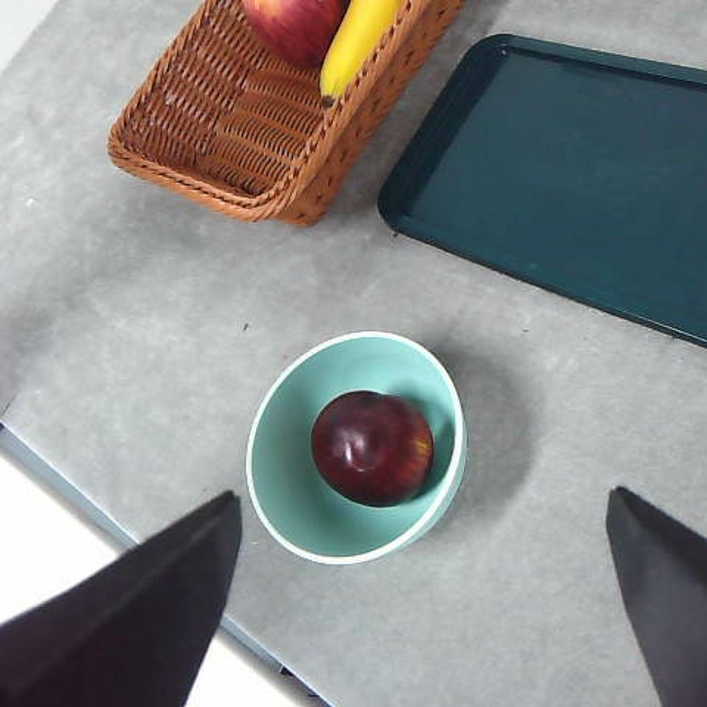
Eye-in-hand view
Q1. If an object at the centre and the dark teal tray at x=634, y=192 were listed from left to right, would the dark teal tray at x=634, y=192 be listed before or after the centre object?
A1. After.

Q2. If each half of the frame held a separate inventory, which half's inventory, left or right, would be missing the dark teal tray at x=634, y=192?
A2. Left.

